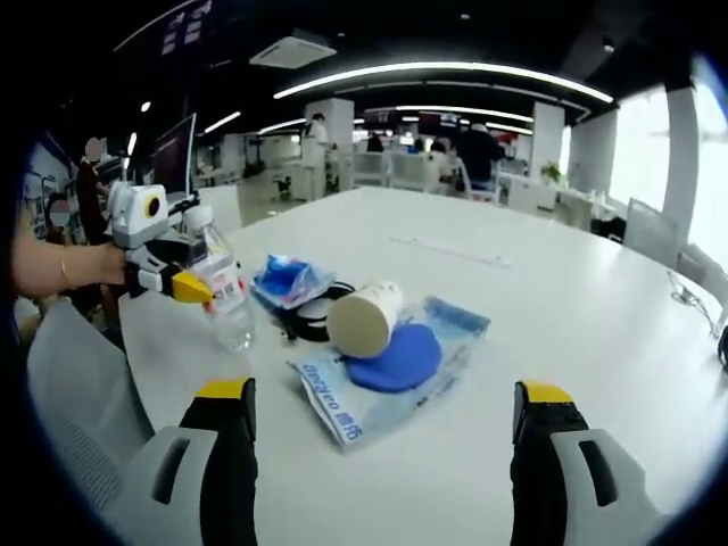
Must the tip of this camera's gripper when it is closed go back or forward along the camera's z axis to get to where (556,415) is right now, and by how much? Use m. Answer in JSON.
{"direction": "back", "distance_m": 0.063}

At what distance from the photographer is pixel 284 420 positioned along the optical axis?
186 mm

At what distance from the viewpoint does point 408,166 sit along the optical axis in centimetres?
248.7

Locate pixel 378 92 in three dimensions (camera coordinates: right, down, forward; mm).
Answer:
(-22, -4519, 4664)

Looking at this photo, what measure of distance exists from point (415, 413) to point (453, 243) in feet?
1.388

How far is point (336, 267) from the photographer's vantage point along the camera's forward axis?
43.8 cm

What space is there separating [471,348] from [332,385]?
0.499 ft

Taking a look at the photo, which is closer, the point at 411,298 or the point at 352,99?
the point at 411,298

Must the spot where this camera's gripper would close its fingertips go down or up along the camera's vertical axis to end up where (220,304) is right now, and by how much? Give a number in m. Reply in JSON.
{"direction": "up", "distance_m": 0.026}

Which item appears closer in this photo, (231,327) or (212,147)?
(231,327)

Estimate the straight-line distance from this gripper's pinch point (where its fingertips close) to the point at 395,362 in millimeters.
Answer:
116

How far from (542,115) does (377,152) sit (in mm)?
4239

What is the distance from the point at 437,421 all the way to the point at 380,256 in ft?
1.118

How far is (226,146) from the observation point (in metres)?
4.175

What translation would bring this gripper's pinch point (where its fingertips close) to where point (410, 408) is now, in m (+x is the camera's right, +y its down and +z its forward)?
(0.016, 0.063, 0.064)

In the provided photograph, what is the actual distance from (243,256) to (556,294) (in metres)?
0.656

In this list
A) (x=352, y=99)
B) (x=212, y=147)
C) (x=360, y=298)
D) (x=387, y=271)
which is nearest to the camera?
(x=360, y=298)

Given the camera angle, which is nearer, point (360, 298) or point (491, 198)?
point (360, 298)

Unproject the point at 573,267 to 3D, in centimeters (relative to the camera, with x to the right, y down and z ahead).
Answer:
(48.0, -2.2, 45.2)

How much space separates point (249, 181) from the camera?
14.970 feet

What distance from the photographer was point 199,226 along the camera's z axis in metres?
0.184

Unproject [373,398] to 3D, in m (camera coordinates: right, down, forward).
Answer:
(-0.005, 0.116, 0.208)

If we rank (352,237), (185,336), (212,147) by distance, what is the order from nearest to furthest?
(185,336), (352,237), (212,147)

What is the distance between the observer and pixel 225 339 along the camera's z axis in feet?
0.795

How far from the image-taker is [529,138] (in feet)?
13.482

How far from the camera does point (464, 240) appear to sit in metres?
0.558

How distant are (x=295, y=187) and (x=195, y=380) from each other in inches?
174.54
